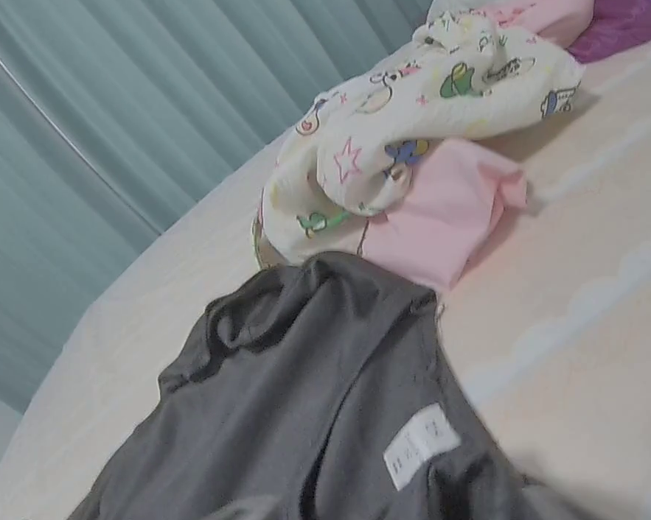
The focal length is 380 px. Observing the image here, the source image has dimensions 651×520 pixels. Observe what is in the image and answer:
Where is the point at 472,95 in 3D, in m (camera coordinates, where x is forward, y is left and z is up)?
(0.218, -0.088, 0.105)

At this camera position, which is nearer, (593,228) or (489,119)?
(593,228)

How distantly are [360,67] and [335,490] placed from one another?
158.7 cm

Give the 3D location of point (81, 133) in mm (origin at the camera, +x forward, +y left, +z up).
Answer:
(1421, 993, 520)

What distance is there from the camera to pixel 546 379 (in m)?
0.118

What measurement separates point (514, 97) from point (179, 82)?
147.7 centimetres

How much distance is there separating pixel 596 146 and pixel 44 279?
2124 millimetres

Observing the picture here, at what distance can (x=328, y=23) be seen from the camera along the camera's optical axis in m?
1.357

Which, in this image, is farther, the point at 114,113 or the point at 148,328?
the point at 114,113

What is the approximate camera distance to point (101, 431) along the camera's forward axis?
370 millimetres

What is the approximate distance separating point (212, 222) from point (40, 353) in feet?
5.972

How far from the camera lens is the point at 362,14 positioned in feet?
4.437

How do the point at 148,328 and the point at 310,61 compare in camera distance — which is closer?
the point at 148,328

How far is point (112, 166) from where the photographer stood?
4.911 ft

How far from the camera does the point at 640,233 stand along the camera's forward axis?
5.24 inches

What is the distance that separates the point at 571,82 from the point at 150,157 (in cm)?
158.4

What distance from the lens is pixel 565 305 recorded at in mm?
136

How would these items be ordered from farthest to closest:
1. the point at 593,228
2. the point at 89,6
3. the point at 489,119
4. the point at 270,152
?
the point at 89,6
the point at 270,152
the point at 489,119
the point at 593,228

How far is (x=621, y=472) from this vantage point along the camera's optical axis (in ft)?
0.259

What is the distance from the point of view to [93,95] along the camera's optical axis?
4.476ft

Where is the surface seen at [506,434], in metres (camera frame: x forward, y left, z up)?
(0.113, -0.062, -0.060)

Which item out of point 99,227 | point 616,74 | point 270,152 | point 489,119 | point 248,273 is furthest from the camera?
point 99,227

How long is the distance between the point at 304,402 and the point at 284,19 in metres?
1.515
